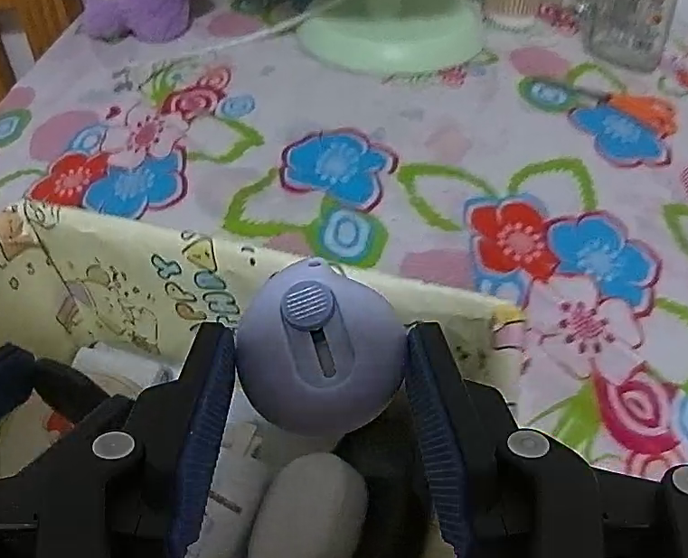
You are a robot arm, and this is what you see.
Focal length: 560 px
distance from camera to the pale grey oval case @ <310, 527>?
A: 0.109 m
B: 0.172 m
B
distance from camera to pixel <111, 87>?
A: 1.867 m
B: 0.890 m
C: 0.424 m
C
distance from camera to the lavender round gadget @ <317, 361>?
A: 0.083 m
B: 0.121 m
B
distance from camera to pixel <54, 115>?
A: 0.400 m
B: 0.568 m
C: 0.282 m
A
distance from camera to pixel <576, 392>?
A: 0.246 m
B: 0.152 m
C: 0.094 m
A
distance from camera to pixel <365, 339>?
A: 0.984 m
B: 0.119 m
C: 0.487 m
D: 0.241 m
B
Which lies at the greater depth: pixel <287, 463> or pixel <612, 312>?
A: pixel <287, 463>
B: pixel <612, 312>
B
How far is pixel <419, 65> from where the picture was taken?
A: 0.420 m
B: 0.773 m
A
